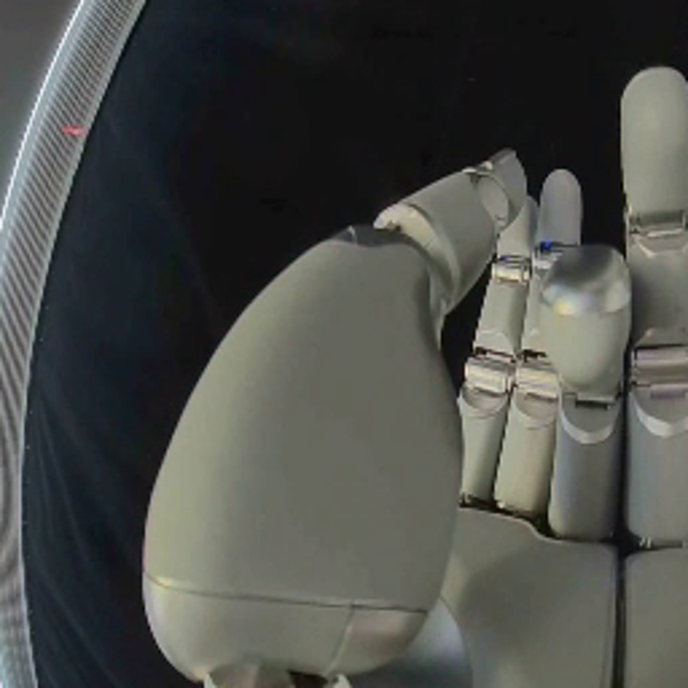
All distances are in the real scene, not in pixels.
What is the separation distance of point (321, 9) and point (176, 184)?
46.8cm

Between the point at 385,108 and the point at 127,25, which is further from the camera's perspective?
the point at 127,25

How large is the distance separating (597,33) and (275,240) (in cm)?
64.2

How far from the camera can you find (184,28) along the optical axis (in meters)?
0.933

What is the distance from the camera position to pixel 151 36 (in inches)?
41.03

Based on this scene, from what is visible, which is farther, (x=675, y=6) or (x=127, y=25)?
(x=127, y=25)

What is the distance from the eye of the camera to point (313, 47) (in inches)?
26.24

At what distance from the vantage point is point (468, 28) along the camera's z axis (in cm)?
51.1

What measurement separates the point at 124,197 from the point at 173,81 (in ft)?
0.964

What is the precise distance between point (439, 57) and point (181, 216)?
2.025 ft

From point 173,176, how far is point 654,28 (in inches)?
41.44

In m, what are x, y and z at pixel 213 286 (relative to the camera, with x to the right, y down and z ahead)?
(-0.264, -0.088, 0.723)

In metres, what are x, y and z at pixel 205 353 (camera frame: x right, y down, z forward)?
(-0.278, 0.018, 0.722)

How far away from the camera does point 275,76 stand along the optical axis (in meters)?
0.705

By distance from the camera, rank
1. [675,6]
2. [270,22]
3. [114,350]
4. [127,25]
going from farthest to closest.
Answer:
1. [127,25]
2. [114,350]
3. [270,22]
4. [675,6]

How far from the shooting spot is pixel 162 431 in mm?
773

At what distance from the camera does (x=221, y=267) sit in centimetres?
71.6

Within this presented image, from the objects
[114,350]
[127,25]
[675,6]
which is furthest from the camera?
[127,25]

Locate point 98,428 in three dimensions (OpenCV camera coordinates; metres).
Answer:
(-0.689, 0.197, 0.918)

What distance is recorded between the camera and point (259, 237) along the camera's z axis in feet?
2.219

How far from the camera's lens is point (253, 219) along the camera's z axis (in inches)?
27.04

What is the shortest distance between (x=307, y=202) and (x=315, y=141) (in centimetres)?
9.8
